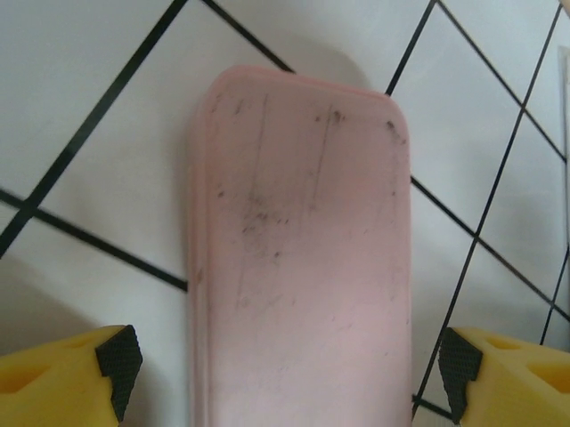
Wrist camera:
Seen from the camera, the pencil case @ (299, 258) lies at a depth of 121 millimeters.
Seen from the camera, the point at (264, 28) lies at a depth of 148 millimeters.
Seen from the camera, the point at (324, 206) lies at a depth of 126 millimeters.
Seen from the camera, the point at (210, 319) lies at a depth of 107 millimeters.
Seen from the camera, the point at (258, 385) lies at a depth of 114 millimeters.
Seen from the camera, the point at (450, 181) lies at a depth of 200 millimeters.
